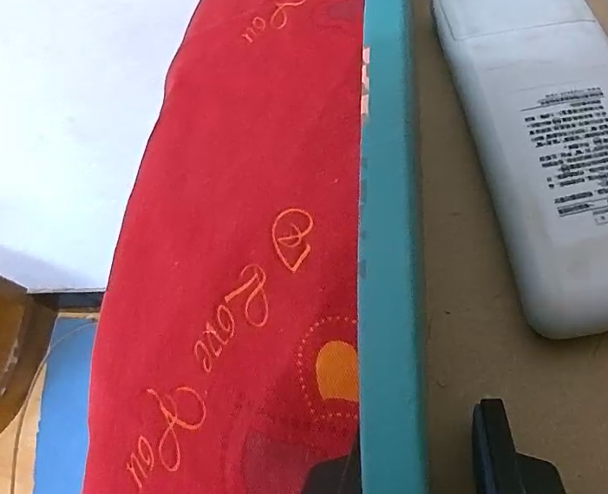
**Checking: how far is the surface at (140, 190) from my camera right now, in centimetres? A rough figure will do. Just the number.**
21

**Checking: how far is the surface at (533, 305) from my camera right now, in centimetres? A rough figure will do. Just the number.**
12

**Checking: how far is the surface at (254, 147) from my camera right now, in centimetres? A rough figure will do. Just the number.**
20

